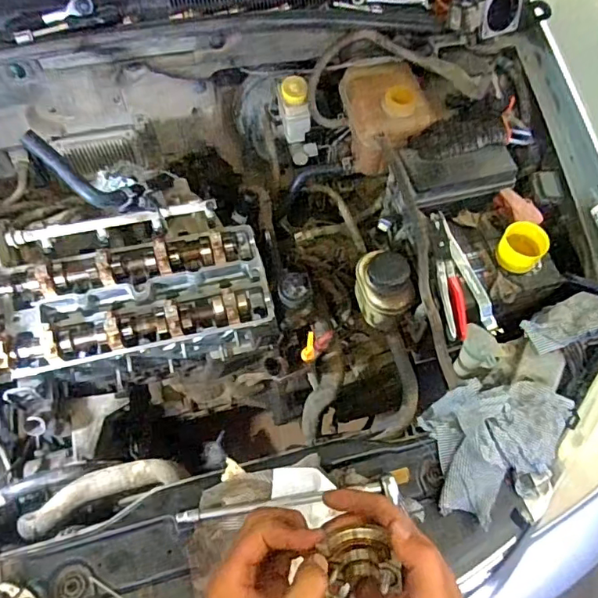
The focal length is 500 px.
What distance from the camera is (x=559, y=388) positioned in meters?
0.736

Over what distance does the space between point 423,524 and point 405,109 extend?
67.3 cm

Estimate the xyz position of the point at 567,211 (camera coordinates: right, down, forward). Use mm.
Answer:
(481, -156, 882)

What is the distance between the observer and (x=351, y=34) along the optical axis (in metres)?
0.950

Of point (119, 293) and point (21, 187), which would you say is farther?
point (21, 187)

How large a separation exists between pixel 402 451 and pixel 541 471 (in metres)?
0.208

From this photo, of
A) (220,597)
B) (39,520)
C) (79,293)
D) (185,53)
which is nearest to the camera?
(220,597)

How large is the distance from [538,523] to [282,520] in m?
0.483

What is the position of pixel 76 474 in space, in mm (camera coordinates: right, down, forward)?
(-338, 268, 761)

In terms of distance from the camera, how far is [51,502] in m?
0.743

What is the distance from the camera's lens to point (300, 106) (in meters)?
0.962

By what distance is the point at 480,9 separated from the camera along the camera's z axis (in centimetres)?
87.3

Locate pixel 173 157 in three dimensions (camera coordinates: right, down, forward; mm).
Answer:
(-282, -317, 1152)

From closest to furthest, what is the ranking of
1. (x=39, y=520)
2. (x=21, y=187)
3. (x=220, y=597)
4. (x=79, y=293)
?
(x=220, y=597), (x=39, y=520), (x=79, y=293), (x=21, y=187)

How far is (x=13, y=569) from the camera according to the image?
0.615 meters

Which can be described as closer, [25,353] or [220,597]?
[220,597]

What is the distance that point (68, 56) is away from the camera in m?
0.874

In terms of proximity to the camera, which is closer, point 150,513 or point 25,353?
point 150,513

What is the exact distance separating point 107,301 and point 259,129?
0.479 meters

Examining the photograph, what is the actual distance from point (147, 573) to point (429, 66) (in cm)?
93.3

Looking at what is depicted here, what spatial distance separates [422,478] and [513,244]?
40.3cm

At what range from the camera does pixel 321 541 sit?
366mm

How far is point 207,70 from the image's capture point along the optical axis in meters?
0.975
